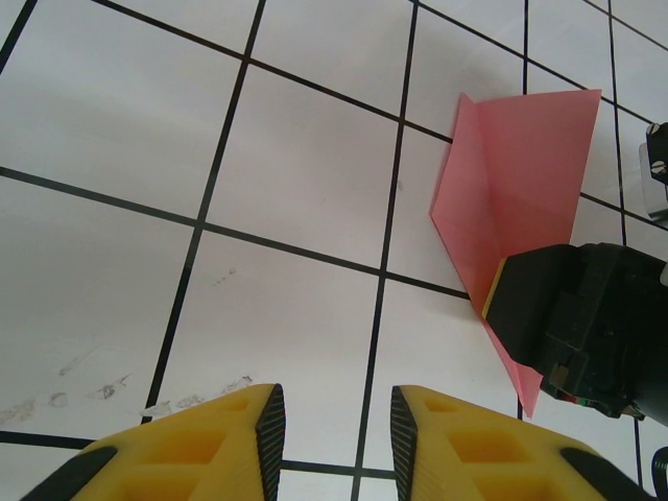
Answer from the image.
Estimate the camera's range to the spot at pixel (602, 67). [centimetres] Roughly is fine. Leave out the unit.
35
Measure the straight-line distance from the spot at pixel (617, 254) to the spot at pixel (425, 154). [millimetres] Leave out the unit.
133
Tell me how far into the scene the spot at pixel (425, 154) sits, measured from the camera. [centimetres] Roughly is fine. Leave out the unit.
26
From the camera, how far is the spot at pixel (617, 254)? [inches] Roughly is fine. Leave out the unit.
6
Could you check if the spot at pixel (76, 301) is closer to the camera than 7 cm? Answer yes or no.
no
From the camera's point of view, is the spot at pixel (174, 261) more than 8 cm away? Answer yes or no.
yes
